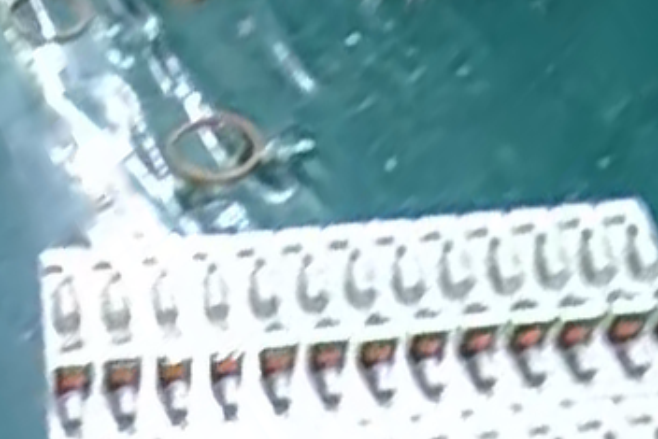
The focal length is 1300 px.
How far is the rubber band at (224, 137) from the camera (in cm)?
43.7
